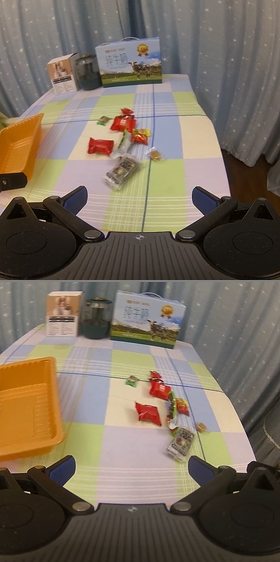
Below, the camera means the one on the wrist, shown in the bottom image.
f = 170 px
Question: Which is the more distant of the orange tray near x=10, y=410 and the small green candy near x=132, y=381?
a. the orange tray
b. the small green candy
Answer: b

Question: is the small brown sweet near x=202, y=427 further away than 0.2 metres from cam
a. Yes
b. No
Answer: a

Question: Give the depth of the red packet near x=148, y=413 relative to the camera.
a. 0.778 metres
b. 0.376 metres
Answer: b

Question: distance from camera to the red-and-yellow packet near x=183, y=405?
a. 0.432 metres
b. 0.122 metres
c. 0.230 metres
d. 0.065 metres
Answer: a

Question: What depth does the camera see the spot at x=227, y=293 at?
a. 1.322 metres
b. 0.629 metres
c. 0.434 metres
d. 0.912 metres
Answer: b

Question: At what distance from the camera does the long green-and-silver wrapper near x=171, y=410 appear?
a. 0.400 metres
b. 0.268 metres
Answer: a

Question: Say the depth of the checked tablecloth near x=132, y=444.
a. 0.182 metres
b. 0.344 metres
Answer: b

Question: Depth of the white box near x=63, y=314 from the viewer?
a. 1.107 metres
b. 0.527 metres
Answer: b

